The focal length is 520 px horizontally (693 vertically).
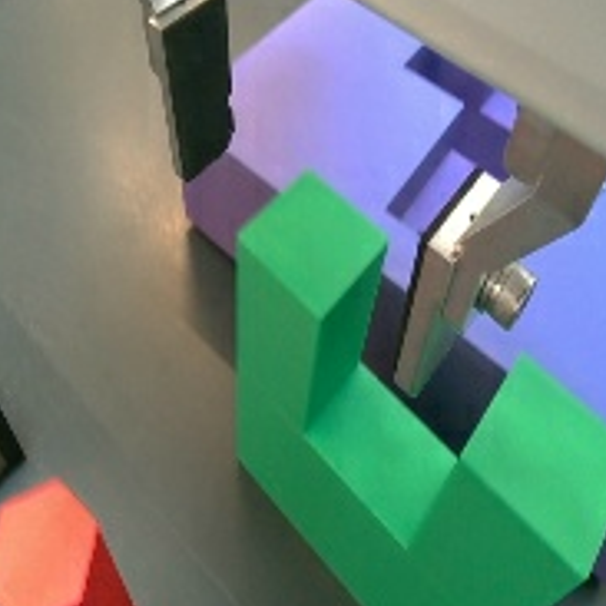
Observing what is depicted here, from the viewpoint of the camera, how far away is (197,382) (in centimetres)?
23.0

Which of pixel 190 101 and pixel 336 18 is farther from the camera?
pixel 336 18

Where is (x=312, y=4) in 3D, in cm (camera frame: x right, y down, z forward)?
(0.5, -12.1, 29.0)

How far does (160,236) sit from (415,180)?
0.130 metres

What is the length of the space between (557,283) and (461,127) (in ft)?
0.375

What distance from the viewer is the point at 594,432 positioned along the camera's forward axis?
12.0 centimetres

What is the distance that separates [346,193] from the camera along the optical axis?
219 millimetres

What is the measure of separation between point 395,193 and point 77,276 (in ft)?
0.510

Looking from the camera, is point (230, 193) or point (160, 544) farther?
point (230, 193)

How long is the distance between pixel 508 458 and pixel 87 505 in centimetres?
15.9

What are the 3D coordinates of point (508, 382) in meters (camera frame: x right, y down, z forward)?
(0.049, 0.014, 0.124)

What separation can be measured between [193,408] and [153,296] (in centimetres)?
5.3

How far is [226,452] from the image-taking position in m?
0.216

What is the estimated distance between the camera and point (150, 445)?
21.3cm

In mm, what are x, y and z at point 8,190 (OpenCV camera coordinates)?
(-161, -46, 275)

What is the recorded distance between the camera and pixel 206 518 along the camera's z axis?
0.659 feet

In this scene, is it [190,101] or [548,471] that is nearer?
[548,471]

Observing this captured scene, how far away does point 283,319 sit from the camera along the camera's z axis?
141mm

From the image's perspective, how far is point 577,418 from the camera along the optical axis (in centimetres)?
12.1

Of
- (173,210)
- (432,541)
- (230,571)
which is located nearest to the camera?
(432,541)

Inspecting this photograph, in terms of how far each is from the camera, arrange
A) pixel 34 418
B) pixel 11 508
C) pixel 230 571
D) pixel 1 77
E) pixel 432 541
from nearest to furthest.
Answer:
pixel 11 508 < pixel 432 541 < pixel 230 571 < pixel 34 418 < pixel 1 77

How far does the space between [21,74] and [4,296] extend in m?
0.139

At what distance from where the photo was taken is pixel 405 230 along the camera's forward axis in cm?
21.2
